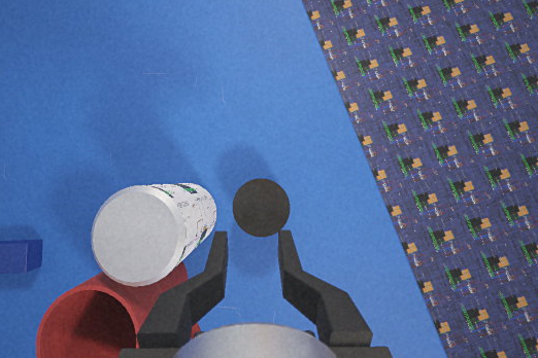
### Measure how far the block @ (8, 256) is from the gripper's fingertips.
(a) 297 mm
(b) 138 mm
(a)

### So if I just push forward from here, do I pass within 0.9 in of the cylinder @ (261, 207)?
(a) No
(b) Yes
(a)

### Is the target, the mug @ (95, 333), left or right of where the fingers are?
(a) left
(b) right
(a)

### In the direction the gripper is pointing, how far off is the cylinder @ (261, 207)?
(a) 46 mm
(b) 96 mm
(b)

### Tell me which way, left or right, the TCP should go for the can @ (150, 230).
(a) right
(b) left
(b)

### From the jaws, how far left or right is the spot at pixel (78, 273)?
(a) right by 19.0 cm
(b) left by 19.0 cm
(b)

